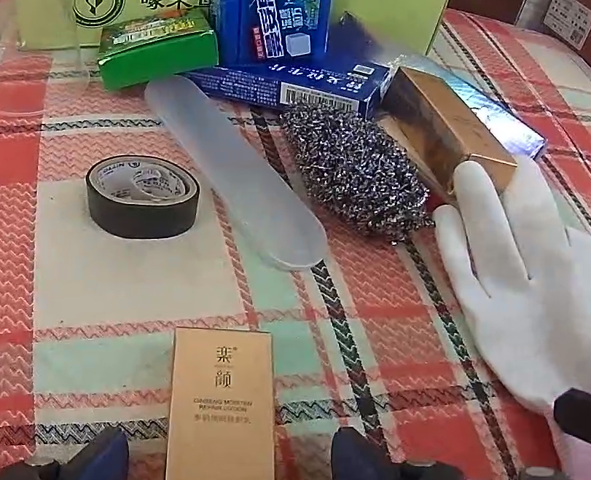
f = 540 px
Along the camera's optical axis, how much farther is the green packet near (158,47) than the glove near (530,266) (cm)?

3.5 cm.

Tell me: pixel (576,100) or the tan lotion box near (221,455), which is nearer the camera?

The tan lotion box near (221,455).

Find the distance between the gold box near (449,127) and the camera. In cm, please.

23.9 cm.

